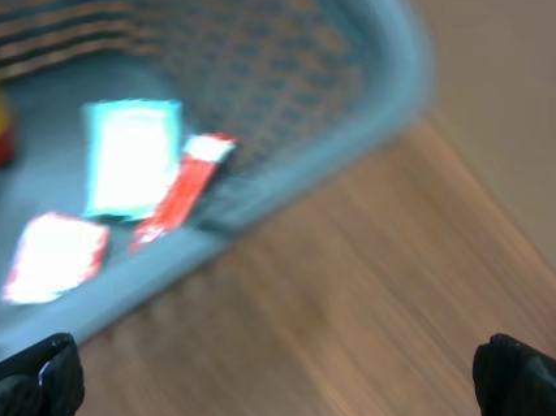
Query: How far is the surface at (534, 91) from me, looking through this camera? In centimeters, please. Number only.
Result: 48.6
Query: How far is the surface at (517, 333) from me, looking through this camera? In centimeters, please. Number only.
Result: 54.4
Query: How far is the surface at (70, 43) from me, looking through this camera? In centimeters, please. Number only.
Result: 39.0
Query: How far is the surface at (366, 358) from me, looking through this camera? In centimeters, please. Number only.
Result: 46.3
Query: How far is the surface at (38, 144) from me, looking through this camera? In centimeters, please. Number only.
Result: 39.6
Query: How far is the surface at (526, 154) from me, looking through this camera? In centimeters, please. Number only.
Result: 53.3
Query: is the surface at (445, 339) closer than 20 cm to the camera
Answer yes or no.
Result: no
